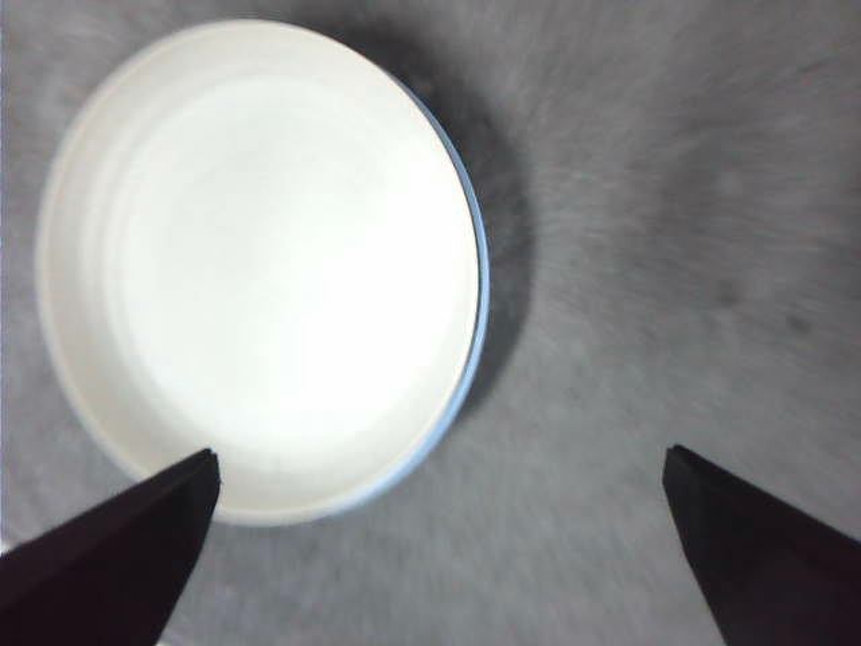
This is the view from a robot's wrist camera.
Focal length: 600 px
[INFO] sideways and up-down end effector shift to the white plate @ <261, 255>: left by 8.0 cm; up by 0.2 cm
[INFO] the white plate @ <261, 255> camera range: 26.8 cm
